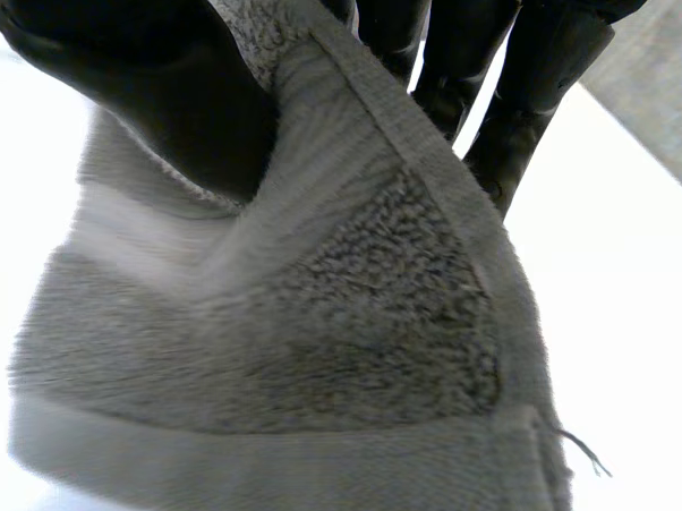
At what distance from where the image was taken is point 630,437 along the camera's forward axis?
28.6 centimetres

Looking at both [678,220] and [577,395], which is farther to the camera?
[678,220]

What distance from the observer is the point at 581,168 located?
0.477m

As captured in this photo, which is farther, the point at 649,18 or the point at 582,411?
the point at 649,18

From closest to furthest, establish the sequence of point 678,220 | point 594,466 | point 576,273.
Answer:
point 594,466, point 576,273, point 678,220

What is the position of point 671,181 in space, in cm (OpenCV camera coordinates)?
(40.9, -9.1, 55.6)

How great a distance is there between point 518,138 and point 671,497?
0.922ft

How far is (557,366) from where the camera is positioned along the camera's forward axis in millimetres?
300

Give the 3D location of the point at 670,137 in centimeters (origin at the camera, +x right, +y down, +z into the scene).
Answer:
(41.7, -15.0, 56.9)

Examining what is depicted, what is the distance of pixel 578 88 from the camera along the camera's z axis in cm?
60.5

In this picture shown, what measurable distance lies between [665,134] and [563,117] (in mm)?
154

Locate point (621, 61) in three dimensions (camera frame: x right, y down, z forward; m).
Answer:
(0.371, -0.256, 0.591)

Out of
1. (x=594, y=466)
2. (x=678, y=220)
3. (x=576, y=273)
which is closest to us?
(x=594, y=466)

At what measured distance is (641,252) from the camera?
16.89 inches

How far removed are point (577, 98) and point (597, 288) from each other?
34.0 cm

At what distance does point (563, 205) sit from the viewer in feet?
1.370

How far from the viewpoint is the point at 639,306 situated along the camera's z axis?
0.373 m

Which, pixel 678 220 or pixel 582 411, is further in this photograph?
pixel 678 220

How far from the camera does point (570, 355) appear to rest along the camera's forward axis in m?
0.309

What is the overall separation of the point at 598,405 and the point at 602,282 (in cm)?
11.9

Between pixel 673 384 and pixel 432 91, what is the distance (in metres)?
0.332

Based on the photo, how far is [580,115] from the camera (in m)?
0.559

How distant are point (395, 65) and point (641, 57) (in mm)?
608
